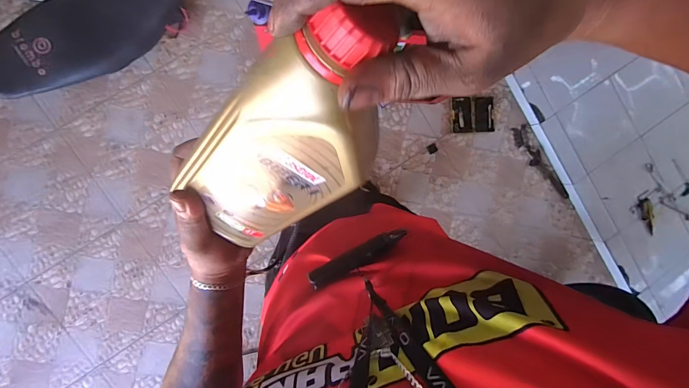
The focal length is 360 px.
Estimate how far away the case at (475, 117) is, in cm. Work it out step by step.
Opposite edges: (450, 114), (493, 114)
Real size across the view ≈ 18.3 cm
Apparent size = 493 - 450 = 43 px
Depth = focal length × real size / apparent size = 360 × 18.3 / 43 = 153.2 cm
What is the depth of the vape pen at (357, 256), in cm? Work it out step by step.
Opposite edges: (310, 283), (407, 232)
Real size across the view ≈ 11.8 cm
Apparent size = √((407 - 310)² + (283 - 232)²) = 110 px
Depth = focal length × real size / apparent size = 360 × 11.8 / 110 = 38.6 cm
